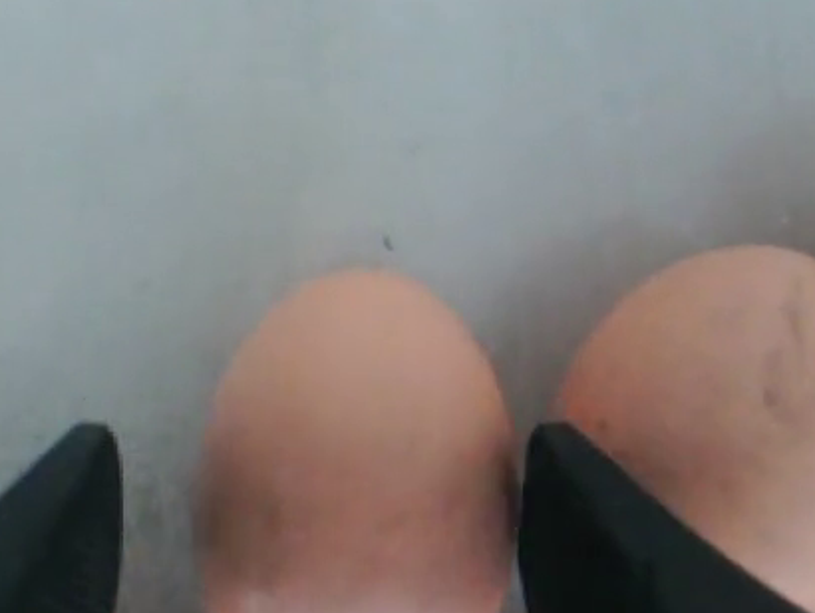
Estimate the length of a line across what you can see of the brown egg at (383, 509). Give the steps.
Real span: about 3.9 cm
Edge pixels: (195, 502), (511, 515)
Span in pixels = sqrt((511 - 195)^2 + (515 - 502)^2) = 316 px
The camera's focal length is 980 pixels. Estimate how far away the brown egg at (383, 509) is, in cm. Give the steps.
Depth = focal length * real span / span in pixels = 980 * 3.9 / 316 = 12.1 cm
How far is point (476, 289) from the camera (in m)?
0.161
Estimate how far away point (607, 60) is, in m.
0.162
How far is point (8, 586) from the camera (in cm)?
7.9
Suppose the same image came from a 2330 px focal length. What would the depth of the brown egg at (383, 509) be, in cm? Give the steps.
Depth = focal length * real span / span in pixels = 2330 * 3.9 / 316 = 28.8 cm
